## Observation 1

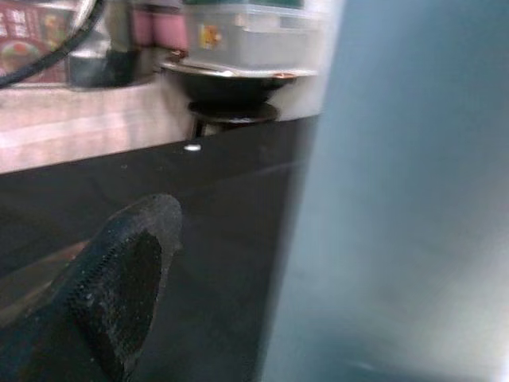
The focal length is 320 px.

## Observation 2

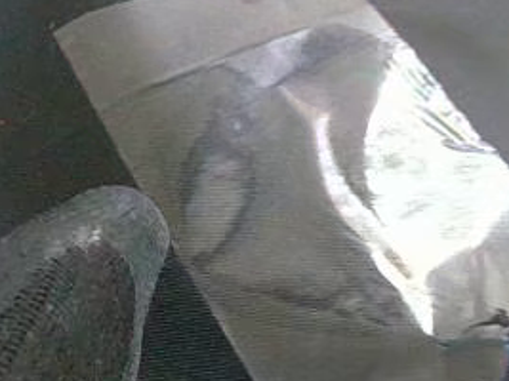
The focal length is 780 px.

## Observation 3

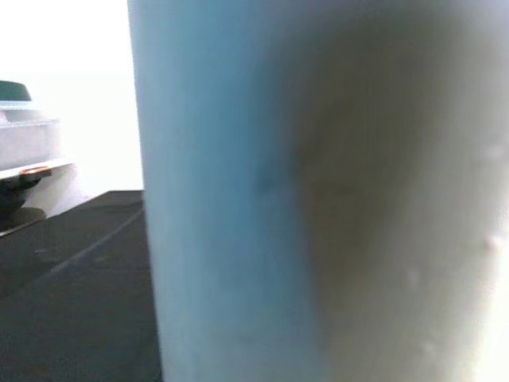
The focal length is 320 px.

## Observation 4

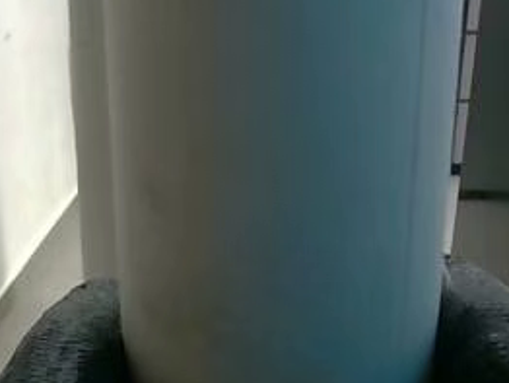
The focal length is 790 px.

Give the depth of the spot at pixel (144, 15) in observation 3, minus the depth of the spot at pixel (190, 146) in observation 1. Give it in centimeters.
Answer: -49.3
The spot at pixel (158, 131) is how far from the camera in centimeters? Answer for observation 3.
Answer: 7.4
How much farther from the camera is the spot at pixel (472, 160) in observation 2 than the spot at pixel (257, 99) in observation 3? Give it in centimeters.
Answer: 8.2
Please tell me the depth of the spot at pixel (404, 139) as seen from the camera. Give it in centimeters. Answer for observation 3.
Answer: 6.1
